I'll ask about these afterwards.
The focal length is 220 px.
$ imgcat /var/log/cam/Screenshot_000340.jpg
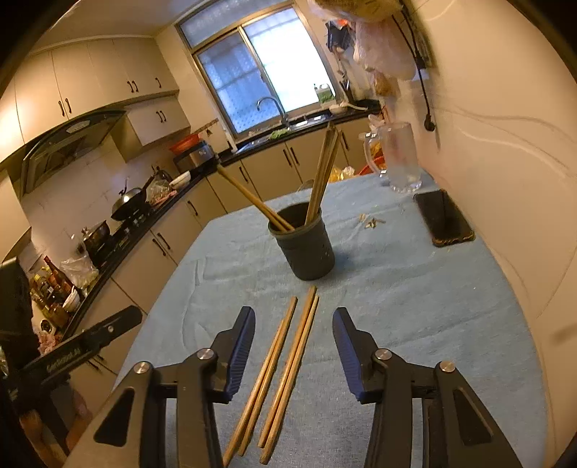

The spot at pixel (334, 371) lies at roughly 22.2 cm from the camera.
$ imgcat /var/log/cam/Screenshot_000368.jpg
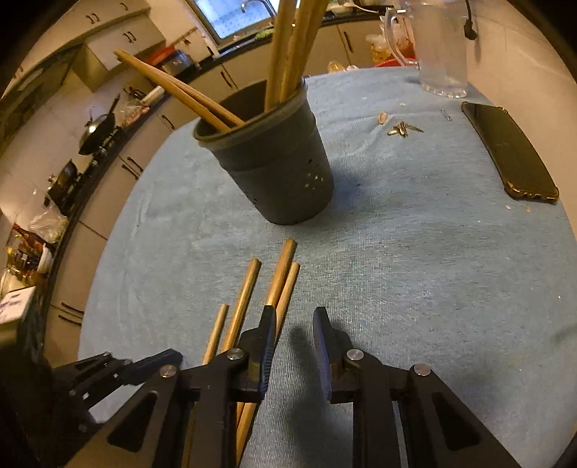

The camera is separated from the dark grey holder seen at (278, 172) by 13.4 cm.
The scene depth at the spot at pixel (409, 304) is 12.4 cm.
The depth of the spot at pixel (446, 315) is 11.1 cm.
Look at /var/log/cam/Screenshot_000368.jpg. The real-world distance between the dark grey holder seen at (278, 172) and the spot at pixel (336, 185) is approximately 7.0 cm.
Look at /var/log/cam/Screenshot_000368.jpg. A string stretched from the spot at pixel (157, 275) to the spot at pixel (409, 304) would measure 25.0 cm.
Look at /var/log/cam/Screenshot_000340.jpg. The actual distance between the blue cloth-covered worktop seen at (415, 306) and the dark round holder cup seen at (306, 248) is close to 16.7 cm.
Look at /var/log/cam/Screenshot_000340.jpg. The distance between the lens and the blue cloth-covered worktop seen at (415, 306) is 24.2 cm.
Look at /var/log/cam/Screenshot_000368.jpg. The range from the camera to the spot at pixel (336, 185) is 18.5 cm.
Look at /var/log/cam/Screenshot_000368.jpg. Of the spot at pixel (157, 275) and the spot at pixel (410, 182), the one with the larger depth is the spot at pixel (157, 275).
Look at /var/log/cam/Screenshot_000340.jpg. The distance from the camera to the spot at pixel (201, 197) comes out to 157.0 cm.
